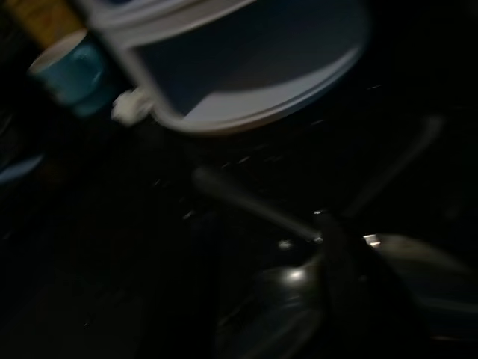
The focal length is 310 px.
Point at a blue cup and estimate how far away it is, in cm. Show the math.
Pixel: (70, 69)
Edge pixels: (52, 94), (104, 57)
Size in the image = √((104 − 52)² + (94 − 57)²) = 64 px
Actual size ≈ 7.5 cm
Distance = focal length × actual size ÷ size in the image = 310 × 7.5 ÷ 64 = 36.3 cm
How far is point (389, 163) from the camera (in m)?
0.188
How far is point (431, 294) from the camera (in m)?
0.115
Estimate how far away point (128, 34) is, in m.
0.201
